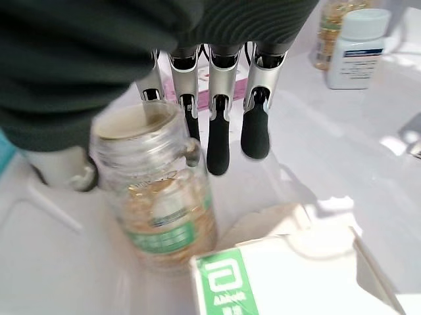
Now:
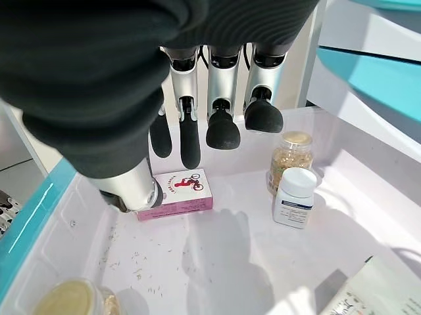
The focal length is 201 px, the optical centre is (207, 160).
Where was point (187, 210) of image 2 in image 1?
hidden
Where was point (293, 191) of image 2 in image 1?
[359, 34]
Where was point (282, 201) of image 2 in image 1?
[345, 53]
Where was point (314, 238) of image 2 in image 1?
[385, 92]
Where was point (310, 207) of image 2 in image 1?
[382, 51]
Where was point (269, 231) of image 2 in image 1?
[327, 97]
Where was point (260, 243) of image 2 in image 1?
[319, 108]
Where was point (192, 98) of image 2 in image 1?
on the gripper
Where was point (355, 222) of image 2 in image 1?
out of view
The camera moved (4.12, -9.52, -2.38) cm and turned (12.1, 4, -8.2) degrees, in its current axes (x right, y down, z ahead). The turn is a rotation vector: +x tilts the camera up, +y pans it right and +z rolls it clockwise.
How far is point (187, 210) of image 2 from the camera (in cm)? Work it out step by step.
In image 1: hidden, so can't triangulate
Depth: about 29.0 cm
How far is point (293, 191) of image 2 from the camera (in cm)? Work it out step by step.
In image 1: (359, 34)
Lens distortion: small
With the camera's turn undone = (359, 34) rotated by (-12.1, -4, 8.2) degrees = (337, 109)
Parallax in y = 109 - 191 = -82 px
Pixels from centre = 109 - 160 = -51 px
Depth = (focal length * move down - pixels from centre * move ahead) / parallax = (201 * (-9.52) - (-51) * (-2.38)) / (-82) = (-1913.52 - 121.38) / (-82) = -2034.9 / (-82) = 24.8 cm
